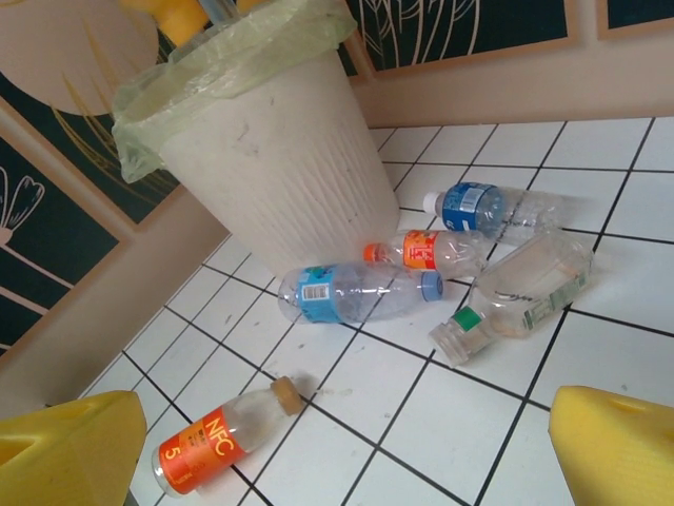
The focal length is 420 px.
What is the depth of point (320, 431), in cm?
42.9
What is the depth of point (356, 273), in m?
0.48
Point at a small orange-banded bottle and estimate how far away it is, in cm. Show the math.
Location: (204, 448)
Edge pixels: (157, 479), (296, 391)
Apparent size = √((296 - 157)² + (479 - 391)²) = 165 px
True size ≈ 15.9 cm
Distance = focal length · true size / apparent size = 420 · 15.9 / 165 = 40.5 cm
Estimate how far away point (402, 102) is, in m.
0.73
